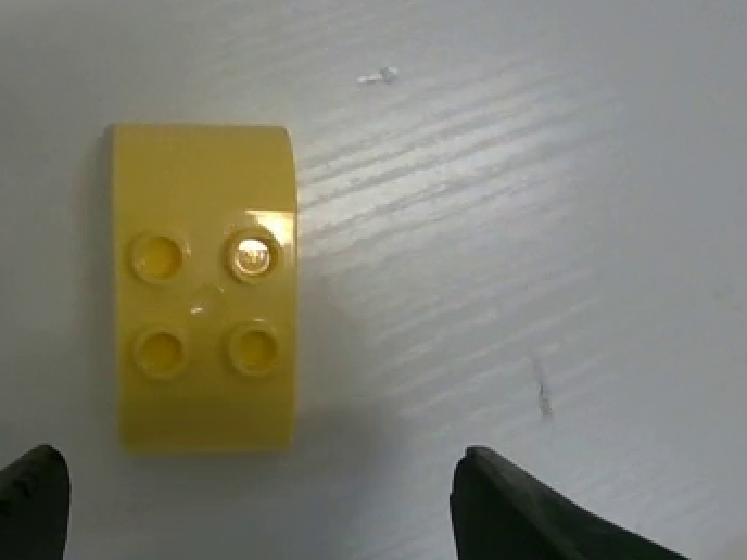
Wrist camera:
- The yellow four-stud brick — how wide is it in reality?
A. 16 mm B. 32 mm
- B.
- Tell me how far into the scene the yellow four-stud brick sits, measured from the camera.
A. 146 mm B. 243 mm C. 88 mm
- A.
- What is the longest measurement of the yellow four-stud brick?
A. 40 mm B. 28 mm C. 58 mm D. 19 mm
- C.
